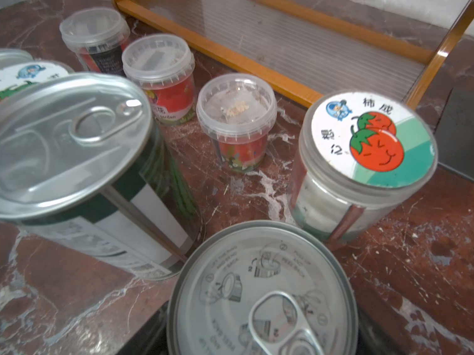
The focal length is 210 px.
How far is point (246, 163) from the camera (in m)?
0.21
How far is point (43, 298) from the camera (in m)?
0.17
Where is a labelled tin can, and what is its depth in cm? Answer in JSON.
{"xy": [29, 74], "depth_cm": 16.3}
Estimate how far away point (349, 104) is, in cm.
14.8
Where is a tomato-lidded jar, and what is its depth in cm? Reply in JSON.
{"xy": [367, 152], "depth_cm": 12.8}
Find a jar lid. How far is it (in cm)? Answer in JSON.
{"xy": [158, 60], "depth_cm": 21.9}
